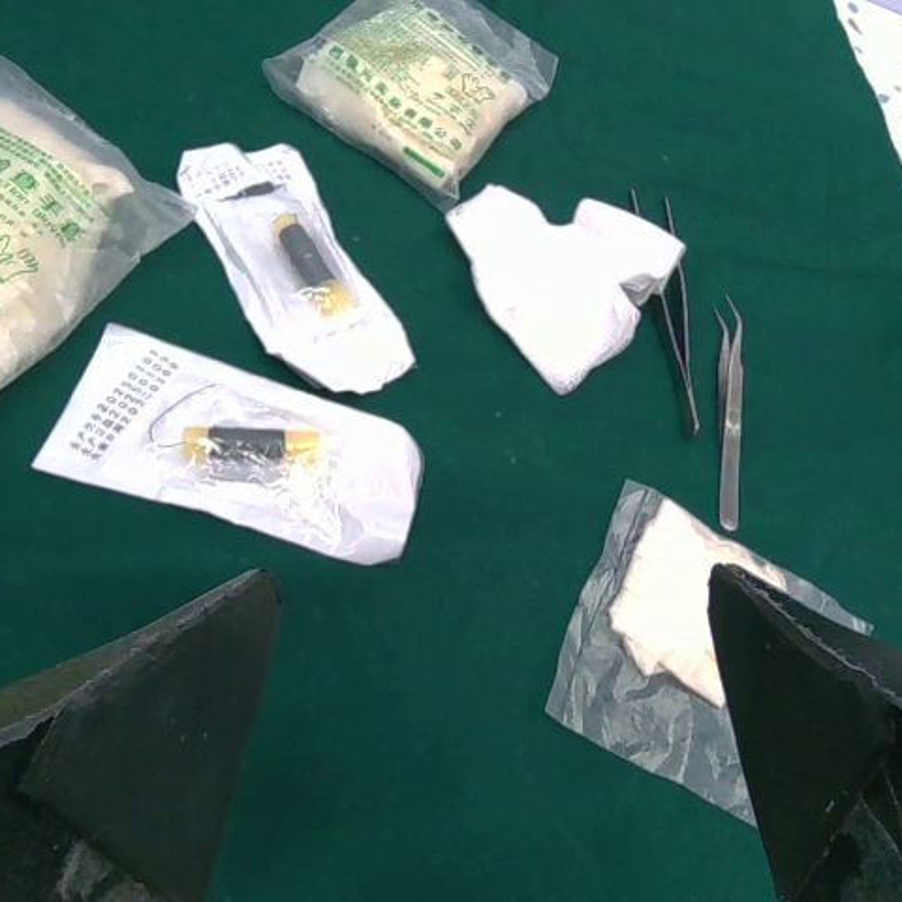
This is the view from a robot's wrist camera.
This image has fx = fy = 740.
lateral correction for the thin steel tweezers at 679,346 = right
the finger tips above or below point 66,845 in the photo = above
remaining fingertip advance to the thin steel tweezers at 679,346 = 0.189 m
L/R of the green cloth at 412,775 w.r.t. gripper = left
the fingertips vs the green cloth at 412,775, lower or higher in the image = higher
